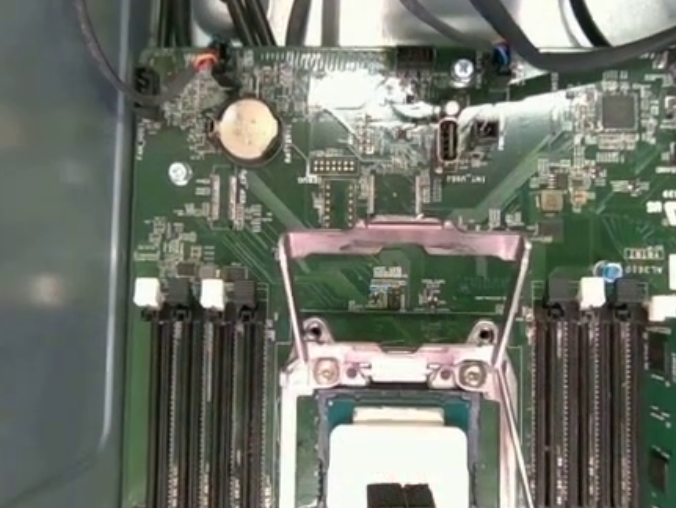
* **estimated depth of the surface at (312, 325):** 8.0in.
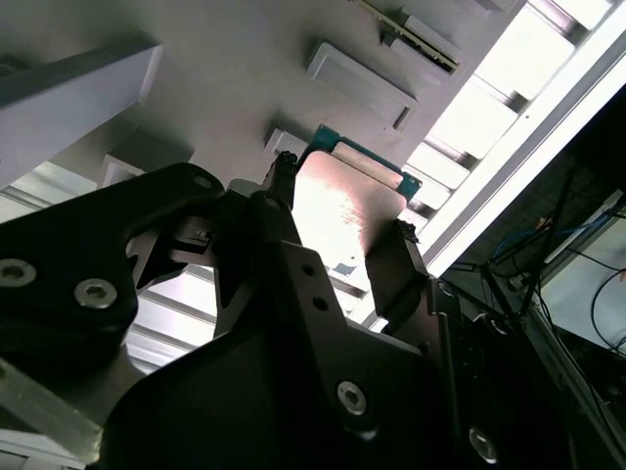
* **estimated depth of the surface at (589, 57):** 7.8in.
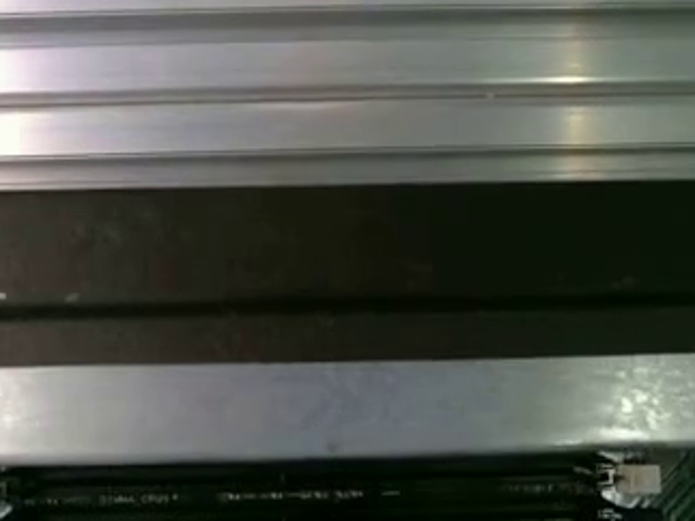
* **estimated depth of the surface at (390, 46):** 9.6in.
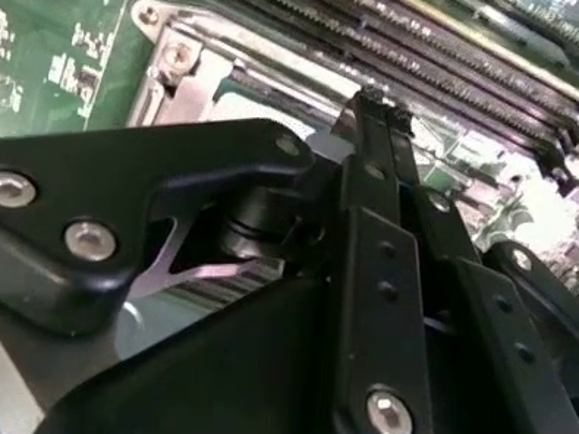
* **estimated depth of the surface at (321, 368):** 2.8in.
